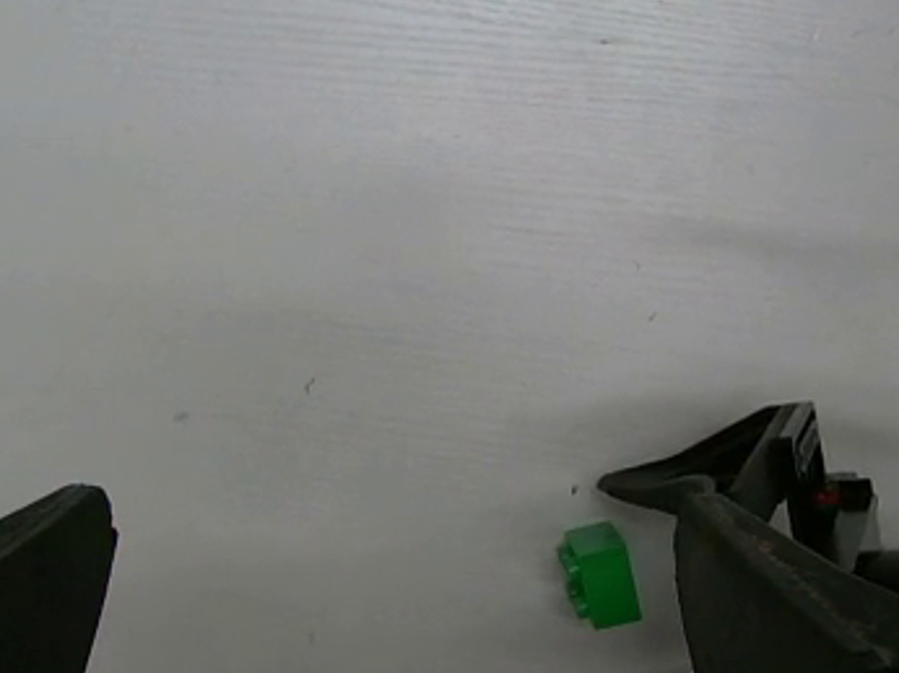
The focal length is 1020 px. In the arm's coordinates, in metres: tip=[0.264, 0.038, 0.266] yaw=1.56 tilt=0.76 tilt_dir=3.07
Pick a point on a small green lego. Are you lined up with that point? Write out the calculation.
Small green lego: pixel (604, 596)
Going straight down, the gripper lands at: (376, 356)
Error right in the picture ≈ 0.088 m
Error up in the picture ≈ -0.090 m
Picture right, in the arm's axes = (cos(yaw), sin(yaw)) = (cos(1.56), sin(1.56)) = (0.011, 1.000)
Picture up, in the arm's axes = (-sin(yaw), cos(yaw)) = (-1.000, 0.011)
Move = error right × picture right + error up × picture up = 0.088 × (0.011, 1.000) + (-0.090) × (-1.000, 0.011) = (0.091, 0.087) m
Goal = tip + move = (0.264, 0.038) + (0.091, 0.087) = (0.355, 0.125) m
Distance to move = √(0.091² + 0.087²) = 0.126 m
Lined up (within 0.02 m)? 0.126 ≥ 0.02, so no
